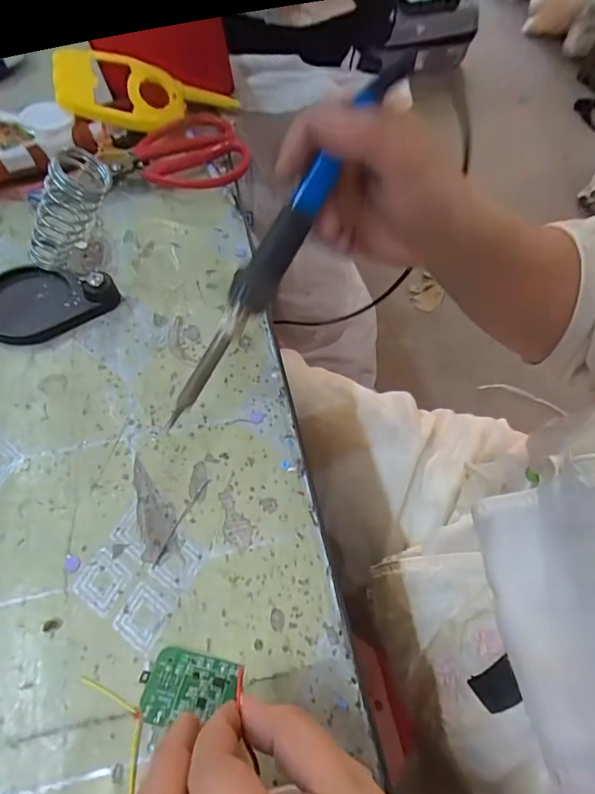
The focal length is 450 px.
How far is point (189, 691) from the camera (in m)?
0.21
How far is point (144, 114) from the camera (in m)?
0.41
